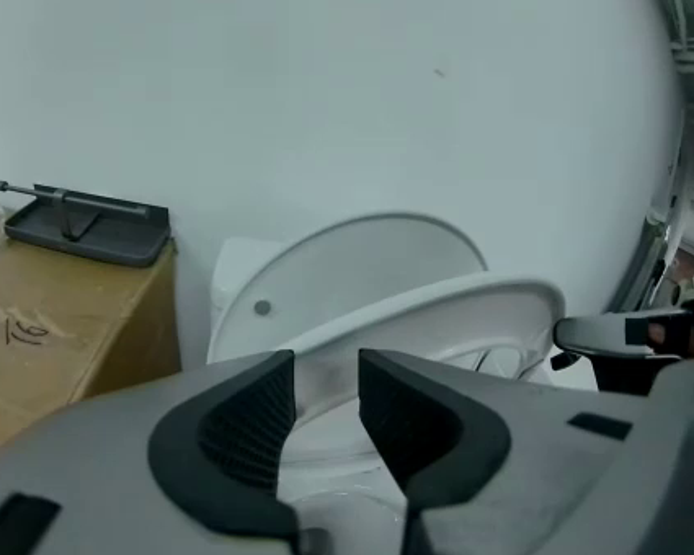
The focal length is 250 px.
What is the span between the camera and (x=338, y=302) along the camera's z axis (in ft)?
0.765

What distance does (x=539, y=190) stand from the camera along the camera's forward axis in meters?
0.551

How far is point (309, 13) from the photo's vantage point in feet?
0.773

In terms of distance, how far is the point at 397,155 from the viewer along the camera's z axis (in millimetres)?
399

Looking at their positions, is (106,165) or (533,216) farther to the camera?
(533,216)

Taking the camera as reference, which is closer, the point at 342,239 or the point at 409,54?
the point at 342,239

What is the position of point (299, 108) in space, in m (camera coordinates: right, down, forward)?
(-0.069, -0.254, 0.313)

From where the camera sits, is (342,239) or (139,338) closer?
(342,239)

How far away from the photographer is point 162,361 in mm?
364

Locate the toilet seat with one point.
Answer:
[459, 302]

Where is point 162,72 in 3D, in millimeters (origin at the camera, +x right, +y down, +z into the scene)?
(-267, -287, 222)

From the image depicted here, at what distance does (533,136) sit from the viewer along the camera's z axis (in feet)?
1.504

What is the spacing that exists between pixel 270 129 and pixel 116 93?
0.839 ft

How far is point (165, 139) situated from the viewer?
0.912 ft

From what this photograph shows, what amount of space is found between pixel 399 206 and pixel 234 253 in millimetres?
316

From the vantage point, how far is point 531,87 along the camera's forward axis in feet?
1.282

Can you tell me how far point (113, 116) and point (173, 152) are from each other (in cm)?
12.0

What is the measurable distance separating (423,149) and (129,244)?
0.522m
